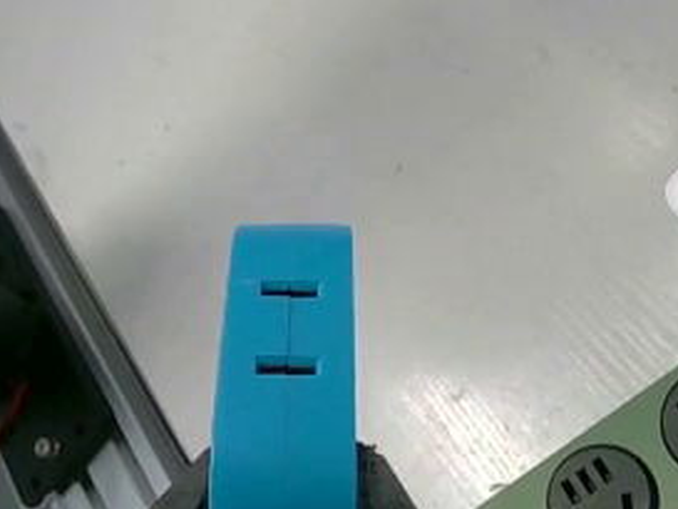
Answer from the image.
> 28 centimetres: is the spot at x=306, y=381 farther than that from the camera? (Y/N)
N
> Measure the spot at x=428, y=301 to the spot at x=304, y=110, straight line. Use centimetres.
Straight line: 13.0 centimetres.
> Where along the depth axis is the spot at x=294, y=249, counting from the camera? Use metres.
About 0.131 metres from the camera.
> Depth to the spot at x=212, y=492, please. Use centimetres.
Depth: 10.6 centimetres.
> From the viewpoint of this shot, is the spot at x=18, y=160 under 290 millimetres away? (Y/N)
N
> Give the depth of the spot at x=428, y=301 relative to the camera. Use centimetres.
40.5 centimetres.
